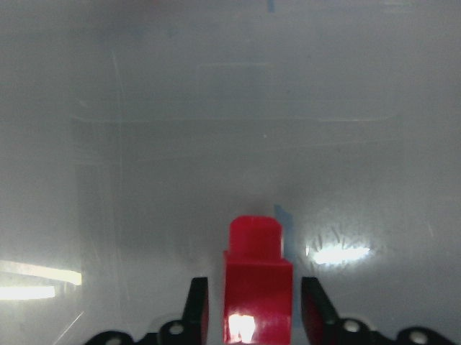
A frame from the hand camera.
* **range to the red block at [258, 290] from gripper tips:** 1.4 centimeters
